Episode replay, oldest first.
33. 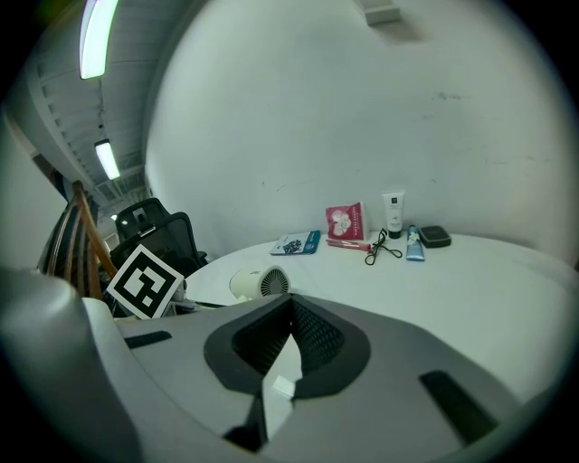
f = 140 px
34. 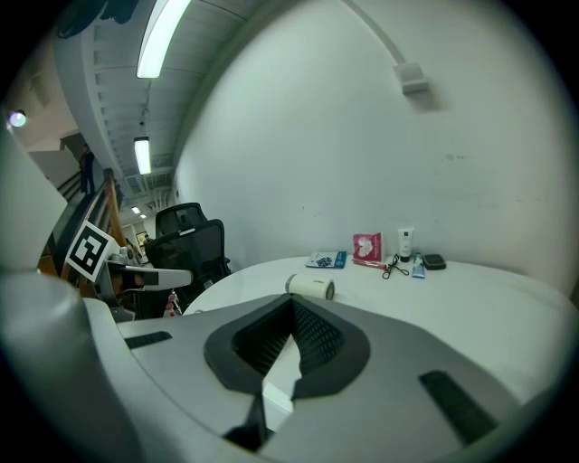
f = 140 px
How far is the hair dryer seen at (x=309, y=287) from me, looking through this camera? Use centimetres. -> 30.4 cm
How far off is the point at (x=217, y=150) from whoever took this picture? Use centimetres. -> 94.0 cm
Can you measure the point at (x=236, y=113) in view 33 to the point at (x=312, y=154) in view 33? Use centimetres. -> 33.2 cm
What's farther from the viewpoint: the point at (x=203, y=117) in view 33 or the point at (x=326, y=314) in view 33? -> the point at (x=203, y=117) in view 33
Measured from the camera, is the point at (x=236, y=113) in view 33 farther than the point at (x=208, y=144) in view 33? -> no
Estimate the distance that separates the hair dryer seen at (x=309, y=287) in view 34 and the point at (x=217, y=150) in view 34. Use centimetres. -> 118.4 cm
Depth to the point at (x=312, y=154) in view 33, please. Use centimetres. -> 34.4 cm
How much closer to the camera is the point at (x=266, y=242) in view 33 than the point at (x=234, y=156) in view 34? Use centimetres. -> 21.3 cm
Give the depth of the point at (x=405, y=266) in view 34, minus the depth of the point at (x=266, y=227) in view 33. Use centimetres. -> -22.1 cm
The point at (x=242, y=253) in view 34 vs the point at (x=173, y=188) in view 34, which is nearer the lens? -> the point at (x=242, y=253) in view 34
